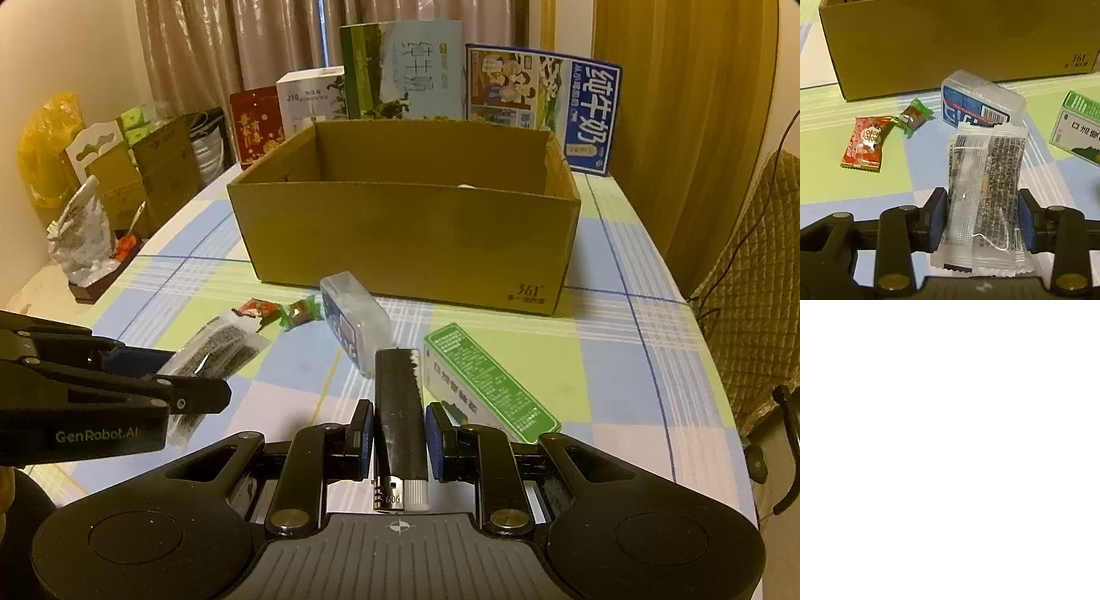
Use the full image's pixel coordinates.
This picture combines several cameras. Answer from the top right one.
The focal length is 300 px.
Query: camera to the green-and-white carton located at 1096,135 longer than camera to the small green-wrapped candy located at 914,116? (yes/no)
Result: no
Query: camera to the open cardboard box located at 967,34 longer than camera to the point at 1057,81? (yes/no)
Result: no
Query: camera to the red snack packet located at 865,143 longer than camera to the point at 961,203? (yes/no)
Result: yes
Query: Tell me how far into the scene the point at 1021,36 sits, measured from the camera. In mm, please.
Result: Looks like 320 millimeters.
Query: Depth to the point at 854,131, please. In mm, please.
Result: The depth is 311 millimeters.
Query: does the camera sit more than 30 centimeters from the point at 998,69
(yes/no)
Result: yes
